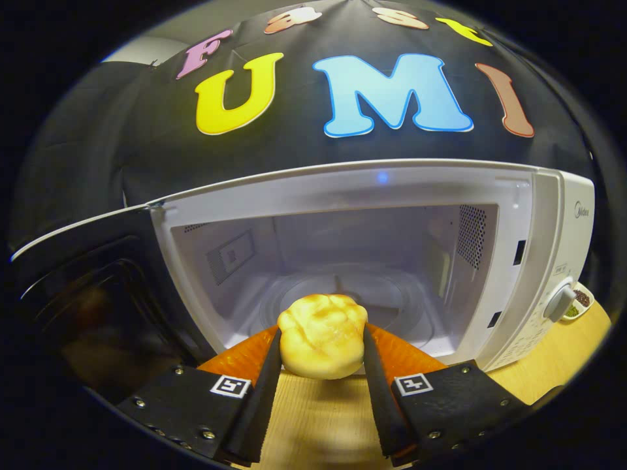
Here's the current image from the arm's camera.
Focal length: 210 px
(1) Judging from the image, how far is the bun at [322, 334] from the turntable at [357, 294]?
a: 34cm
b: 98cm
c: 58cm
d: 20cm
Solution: d
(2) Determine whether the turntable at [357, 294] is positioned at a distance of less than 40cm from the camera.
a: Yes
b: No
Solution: a
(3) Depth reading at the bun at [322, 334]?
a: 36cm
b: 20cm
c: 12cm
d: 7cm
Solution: c
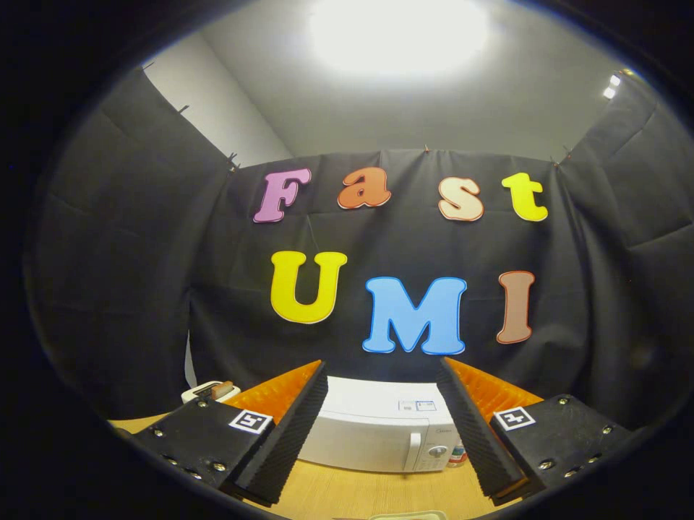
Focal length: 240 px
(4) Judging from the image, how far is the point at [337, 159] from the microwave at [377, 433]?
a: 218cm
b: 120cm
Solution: b
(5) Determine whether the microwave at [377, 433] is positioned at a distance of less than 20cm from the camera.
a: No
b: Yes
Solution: a
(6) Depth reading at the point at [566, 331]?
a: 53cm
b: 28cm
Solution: a
